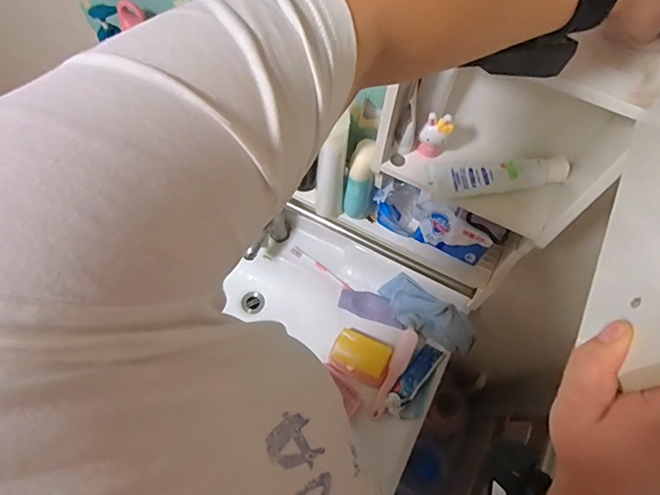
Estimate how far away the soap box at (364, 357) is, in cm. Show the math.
Edges: (332, 345), (387, 371)
True size across the line of sight ≈ 12.9 cm
Apparent size = sqrt((387 - 332)^2 + (371 - 345)^2) = 61 px
Focal length ≈ 450 px
Depth = focal length * true size / apparent size = 450 * 12.9 / 61 = 95.2 cm
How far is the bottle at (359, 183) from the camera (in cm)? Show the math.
Edges: (361, 140), (357, 219)
True size across the line of sight ≈ 12.0 cm
Apparent size = sqrt((361 - 357)^2 + (219 - 140)^2) = 79 px
Depth = focal length * true size / apparent size = 450 * 12.0 / 79 = 68.4 cm
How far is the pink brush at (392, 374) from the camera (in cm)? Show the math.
Edges: (413, 329), (373, 418)
True size across the line of sight ≈ 19.9 cm
Apparent size = sqrt((413 - 373)^2 + (418 - 329)^2) = 98 px
Depth = focal length * true size / apparent size = 450 * 19.9 / 98 = 91.4 cm
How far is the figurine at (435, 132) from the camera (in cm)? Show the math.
Edges: (448, 114), (425, 157)
True size across the line of sight ≈ 6.0 cm
Apparent size = sqrt((448 - 425)^2 + (157 - 114)^2) = 49 px
Depth = focal length * true size / apparent size = 450 * 6.0 / 49 = 55.1 cm
